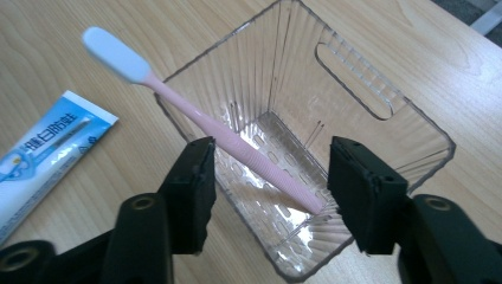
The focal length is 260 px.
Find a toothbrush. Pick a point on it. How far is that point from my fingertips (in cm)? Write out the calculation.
Where the fingertips would meet: pixel (270, 156), depth ≈ 11.2 cm
Toothbrush: pixel (105, 46), depth ≈ 10.8 cm
Ahead = object depth − fingertip depth = 10.8 − 11.2 = -0.4 cm
Right of the fingertips ≈ -7.0 cm
Down from the fingertips ≈ -4.7 cm
Straight-line distance = √(ahead² + right² + down²) = √((-0.4)² + (-7.0)² + (-4.7)²) = 8.4 cm
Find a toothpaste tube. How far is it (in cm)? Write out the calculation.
Pixel: (76, 122)
Edge pixels: (18, 143), (58, 180)
Size in pixels = √((58 − 18)² + (180 − 143)²) = 54 px
Physical size ≈ 4.3 cm
Distance = focal length × physical size / size in pixels = 260 × 4.3 / 54 = 20.7 cm
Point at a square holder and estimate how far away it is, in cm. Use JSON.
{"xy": [281, 81], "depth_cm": 19.2}
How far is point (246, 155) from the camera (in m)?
0.154
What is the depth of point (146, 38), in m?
0.272
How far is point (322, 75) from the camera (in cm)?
15.0
